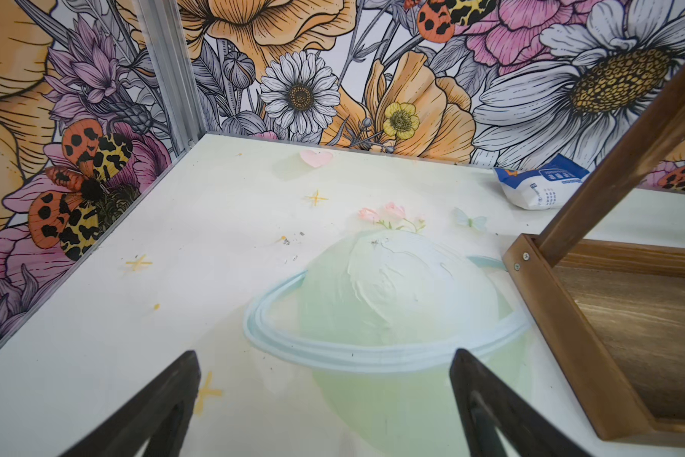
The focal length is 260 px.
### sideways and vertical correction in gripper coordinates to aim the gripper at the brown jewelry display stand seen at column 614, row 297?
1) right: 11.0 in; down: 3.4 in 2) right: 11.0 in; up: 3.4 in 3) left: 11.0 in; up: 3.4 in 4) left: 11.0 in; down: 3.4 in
1)

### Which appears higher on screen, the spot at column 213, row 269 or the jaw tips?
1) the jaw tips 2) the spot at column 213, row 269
2)

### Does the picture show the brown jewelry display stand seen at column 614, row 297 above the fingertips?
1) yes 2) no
1)

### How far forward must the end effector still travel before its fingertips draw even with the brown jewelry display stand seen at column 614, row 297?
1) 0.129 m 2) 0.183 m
1)

